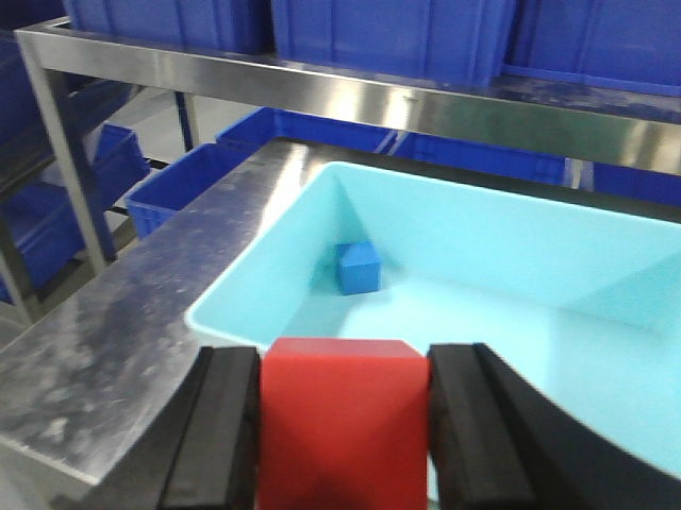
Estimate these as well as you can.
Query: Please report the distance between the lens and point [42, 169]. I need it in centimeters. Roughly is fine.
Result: Approximately 123 centimeters.
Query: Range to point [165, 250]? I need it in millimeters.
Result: 541 millimeters.
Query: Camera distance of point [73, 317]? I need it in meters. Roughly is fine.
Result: I'd say 0.45 meters.
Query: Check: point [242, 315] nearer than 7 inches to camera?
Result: No
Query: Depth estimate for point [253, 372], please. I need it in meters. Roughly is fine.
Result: About 0.10 meters.
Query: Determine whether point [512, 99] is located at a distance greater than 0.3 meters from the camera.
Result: Yes
